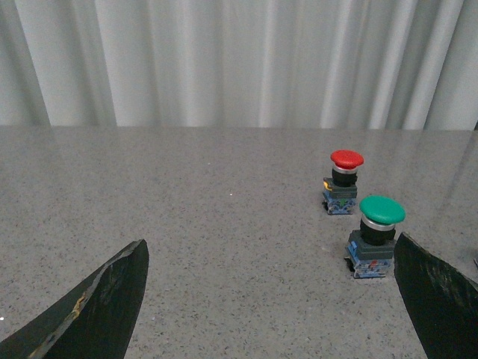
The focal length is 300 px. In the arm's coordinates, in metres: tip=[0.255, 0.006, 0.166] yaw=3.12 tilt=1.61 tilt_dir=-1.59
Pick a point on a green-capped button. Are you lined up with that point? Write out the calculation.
Green-capped button: at (377, 235)
Going straight down, the gripper lands: below the image
Error right in the image ≈ 0.117 m
Error up in the image ≈ 0.133 m
Image right, in the arm's axes = (cos(yaw), sin(yaw)) = (cos(3.12), sin(3.12)) = (-1.000, 0.022)
Image up, in the arm's axes = (-sin(yaw), cos(yaw)) = (-0.022, -1.000)
Move = error right · image right + error up · image up = 0.117 · (-1.000, 0.022) + 0.133 · (-0.022, -1.000) = (-0.120, -0.130) m
New position = tip + move = (0.255, 0.006) + (-0.120, -0.130) = (0.135, -0.124) m
Length of the move = √((-0.120)² + (-0.130)²) = 0.177 m
Lined up (within 0.02 m)? 0.177 ≥ 0.02, so no
